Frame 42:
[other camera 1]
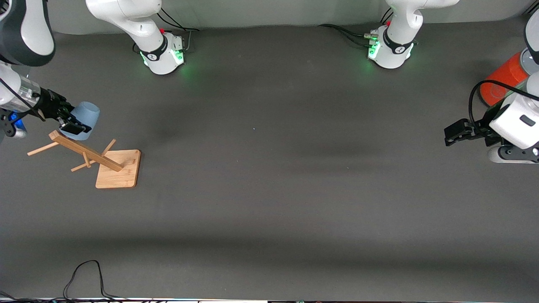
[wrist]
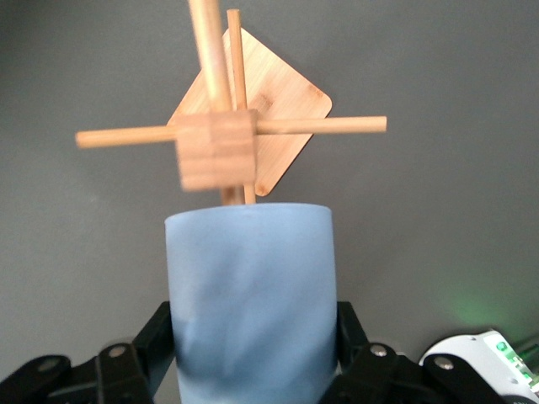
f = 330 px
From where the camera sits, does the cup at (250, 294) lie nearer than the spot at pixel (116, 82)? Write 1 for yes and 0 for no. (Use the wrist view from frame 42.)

1

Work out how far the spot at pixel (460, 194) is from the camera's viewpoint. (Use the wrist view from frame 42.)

47.4 cm

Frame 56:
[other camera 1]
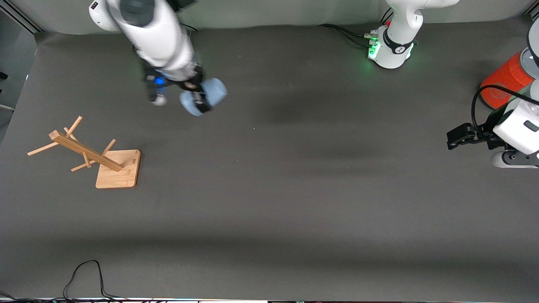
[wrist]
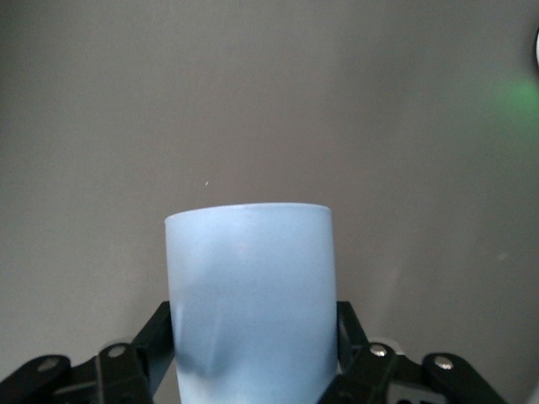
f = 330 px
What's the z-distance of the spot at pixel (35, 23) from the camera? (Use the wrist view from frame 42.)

39.4 cm

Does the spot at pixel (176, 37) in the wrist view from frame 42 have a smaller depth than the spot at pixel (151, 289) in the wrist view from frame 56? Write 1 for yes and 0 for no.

1

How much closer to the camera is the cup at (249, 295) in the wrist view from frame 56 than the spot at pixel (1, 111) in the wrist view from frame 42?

30.5 cm

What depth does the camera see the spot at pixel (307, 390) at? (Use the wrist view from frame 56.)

12.0 cm

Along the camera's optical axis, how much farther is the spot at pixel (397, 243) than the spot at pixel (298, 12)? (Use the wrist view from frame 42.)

8.9 cm

